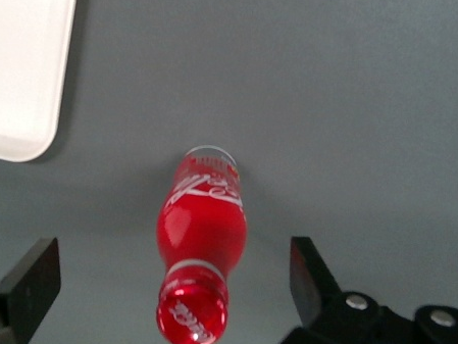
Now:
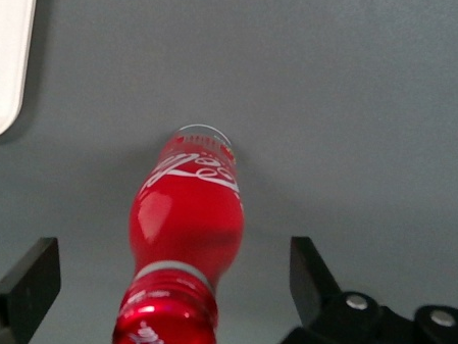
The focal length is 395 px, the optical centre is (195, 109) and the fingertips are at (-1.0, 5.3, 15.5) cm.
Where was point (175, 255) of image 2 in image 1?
[196, 255]
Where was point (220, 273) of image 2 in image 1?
[230, 271]
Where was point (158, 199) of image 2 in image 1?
[180, 213]
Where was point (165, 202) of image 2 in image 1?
[186, 216]
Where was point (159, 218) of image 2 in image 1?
[182, 228]
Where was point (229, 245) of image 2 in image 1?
[235, 249]
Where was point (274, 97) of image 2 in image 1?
[273, 122]
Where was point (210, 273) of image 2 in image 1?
[223, 269]
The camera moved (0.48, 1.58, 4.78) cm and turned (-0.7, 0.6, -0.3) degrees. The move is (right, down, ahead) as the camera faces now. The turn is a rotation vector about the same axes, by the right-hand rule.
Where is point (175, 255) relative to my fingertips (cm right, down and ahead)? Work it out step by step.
Same point in image 1: (196, 255)
Lens distortion: small
With the camera's turn undone = (196, 255) rotated by (0.7, -0.6, 0.3) degrees = (191, 250)
Parallax in x = 191 - 175 = 16 px
Pixels from centre = 191 - 195 = -4 px
Depth = (focal length * move right - pixels from centre * move ahead) / parallax = (395 * 0.48 - (-4) * 4.78) / 16 = (189.6 - (-19.12)) / 16 = 208.72 / 16 = 13.0 cm
Right of the camera = (x - centre x) * depth / focal length = (175 - 195) * 13.0 / 395 = -0.7 cm
Down from the camera = (y - centre y) * depth / focal length = (255 - 109) * 13.0 / 395 = 4.8 cm
Offset = (right, down, depth) - fingertips = (-0.7, 4.8, 13.0) - (-1.0, 5.3, 15.5) = (0.3, -0.5, -2.5) cm
If I closed now, would that point be between the fingertips? yes
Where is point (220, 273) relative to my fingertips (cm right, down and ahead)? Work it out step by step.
Same point in image 1: (230, 271)
Lens distortion: small, but the point shifts too little to triangulate reliably
Estimated depth: about 14.6 cm
Right of the camera = (x - centre x) * depth / focal length = (220 - 195) * 14.6 / 395 = 0.9 cm
Down from the camera = (y - centre y) * depth / focal length = (273 - 109) * 14.6 / 395 = 6.1 cm
Offset = (right, down, depth) - fingertips = (0.9, 6.1, 14.6) - (-1.0, 5.3, 15.5) = (1.9, 0.8, -0.9) cm
If I closed now, would that point be between the fingertips? yes
